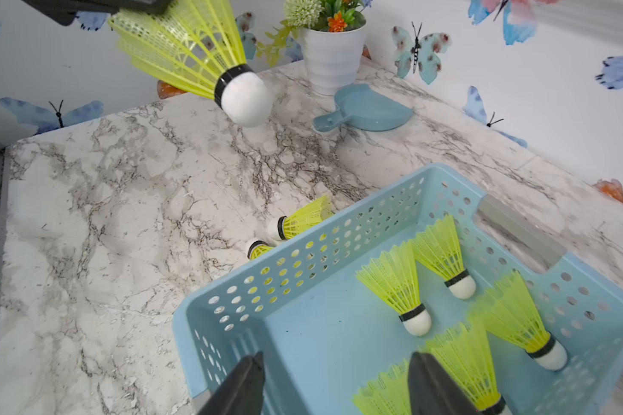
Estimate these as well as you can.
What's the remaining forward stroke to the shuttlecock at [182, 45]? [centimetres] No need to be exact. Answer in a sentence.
The gripper's remaining advance to be level with the shuttlecock at [182, 45] is 8 centimetres.
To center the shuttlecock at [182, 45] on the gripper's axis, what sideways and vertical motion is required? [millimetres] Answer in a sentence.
Aligning the claw with the shuttlecock at [182, 45] in the gripper frame takes 66 millimetres to the left and 92 millimetres up.
